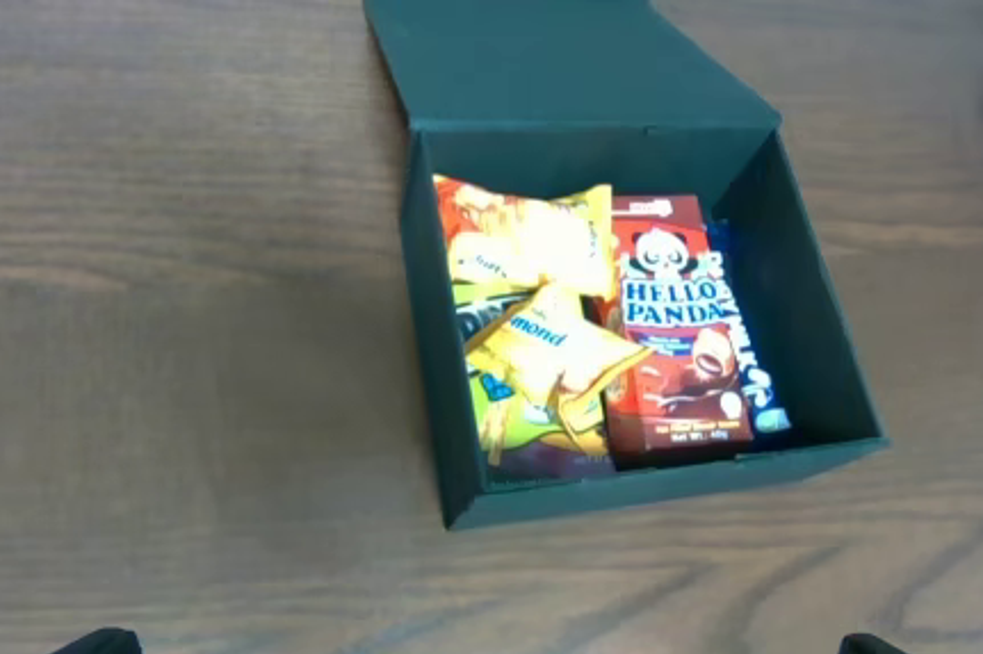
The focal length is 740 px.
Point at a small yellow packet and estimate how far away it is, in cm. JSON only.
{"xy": [553, 354], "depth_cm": 33.7}
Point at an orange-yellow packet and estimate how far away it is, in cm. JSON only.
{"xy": [523, 240], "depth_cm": 36.0}
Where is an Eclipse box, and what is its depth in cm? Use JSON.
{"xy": [562, 94], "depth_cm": 39.0}
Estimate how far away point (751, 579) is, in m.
0.39
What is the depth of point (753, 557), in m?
0.40
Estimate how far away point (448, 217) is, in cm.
35.1
